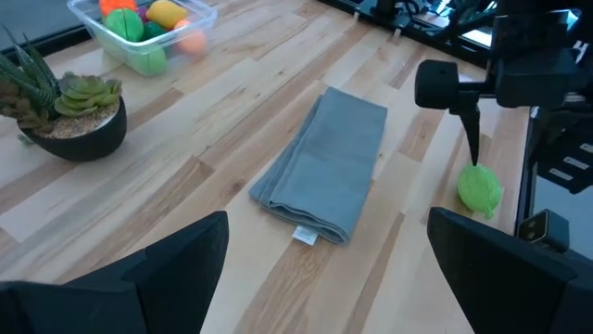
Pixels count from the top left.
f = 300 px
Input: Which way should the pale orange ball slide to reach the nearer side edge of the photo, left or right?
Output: left
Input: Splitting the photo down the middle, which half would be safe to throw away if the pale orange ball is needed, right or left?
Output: right
